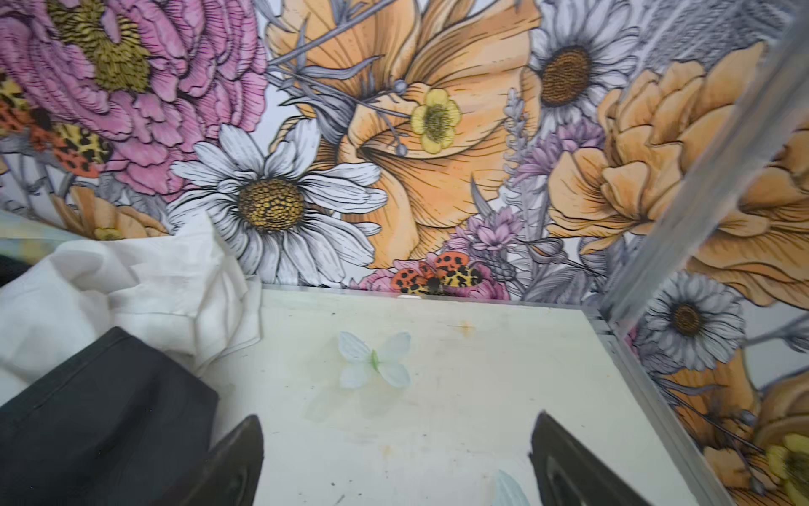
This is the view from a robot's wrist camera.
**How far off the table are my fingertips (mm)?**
229 mm

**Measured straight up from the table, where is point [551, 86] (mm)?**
287 mm

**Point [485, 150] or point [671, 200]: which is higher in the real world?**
point [485, 150]

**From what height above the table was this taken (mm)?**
328 mm

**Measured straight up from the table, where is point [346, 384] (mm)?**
0 mm

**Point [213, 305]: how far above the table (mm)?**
56 mm

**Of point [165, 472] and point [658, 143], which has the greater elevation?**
point [658, 143]

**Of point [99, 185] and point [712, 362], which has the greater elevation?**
point [99, 185]

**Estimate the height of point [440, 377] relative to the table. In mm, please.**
0 mm

